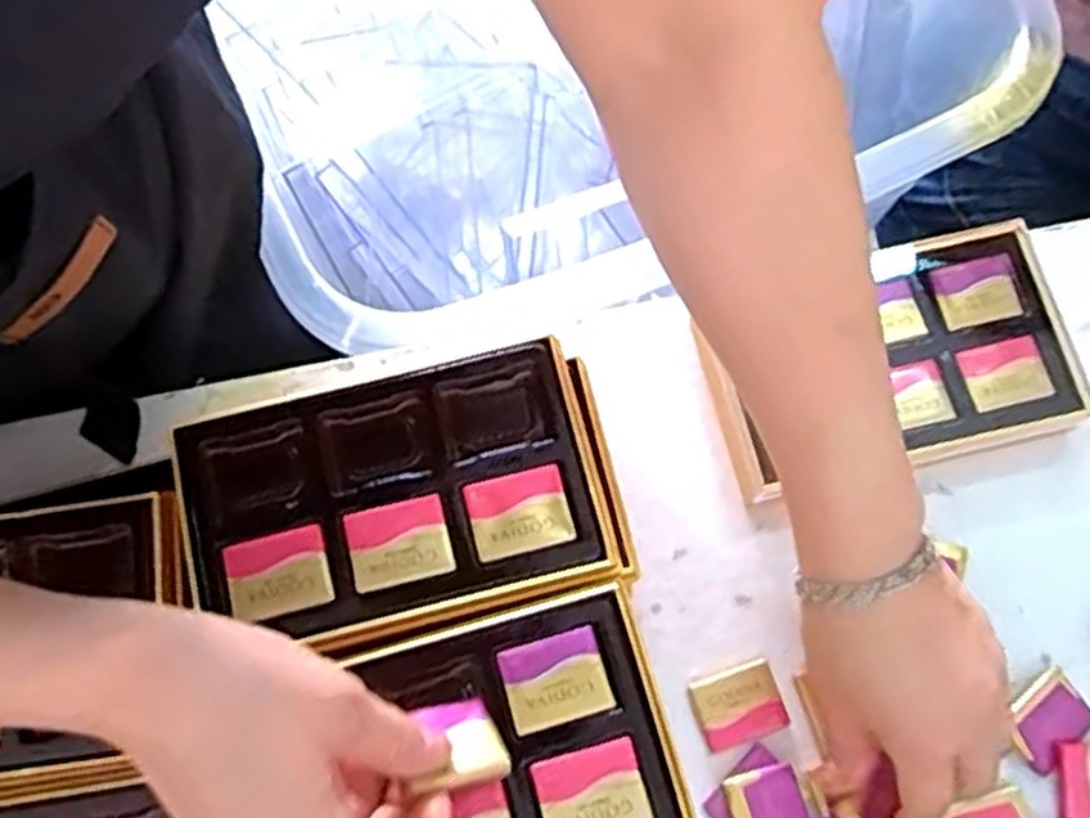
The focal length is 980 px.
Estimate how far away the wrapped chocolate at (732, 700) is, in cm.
45.3
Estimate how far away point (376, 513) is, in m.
0.385
